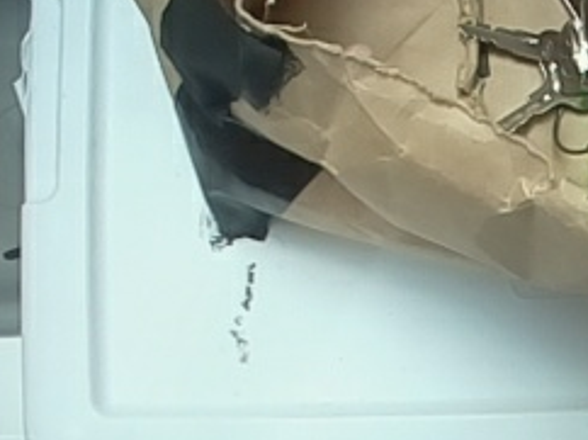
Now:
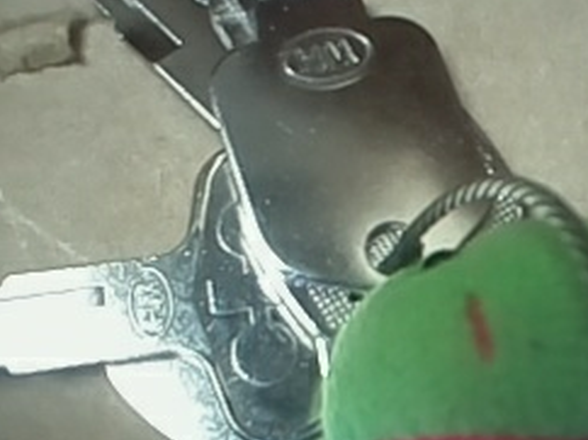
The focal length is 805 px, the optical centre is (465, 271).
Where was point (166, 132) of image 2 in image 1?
[559, 8]
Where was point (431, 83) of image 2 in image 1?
out of view
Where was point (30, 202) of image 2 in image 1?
[520, 14]
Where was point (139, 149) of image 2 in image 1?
[551, 10]
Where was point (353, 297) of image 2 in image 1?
out of view
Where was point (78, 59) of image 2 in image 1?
out of view
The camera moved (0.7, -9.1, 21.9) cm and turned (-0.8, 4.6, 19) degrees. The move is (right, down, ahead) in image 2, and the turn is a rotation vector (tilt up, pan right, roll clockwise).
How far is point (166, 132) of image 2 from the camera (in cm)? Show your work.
Same point in image 1: (559, 8)
Lens distortion: small
Corrected for the turn = (559, 8) rotated by (0.8, -4.6, -19) degrees = (403, -10)
Disparity in x = 403 − 166 = 237 px
Pixels from centre = 403 − 465 = -62 px
Depth = (focal length × move right − pixels from centre × move ahead) / disparity = (805 × 0.7 − (-62) × 21.9) / 237 = (563.5 − (-1357.8)) / 237 = 1921.3 / 237 = 8.1 cm
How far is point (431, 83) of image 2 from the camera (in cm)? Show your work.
Same point in image 1: out of view, so can't triangulate
Estimated depth ≈ 8.0 cm
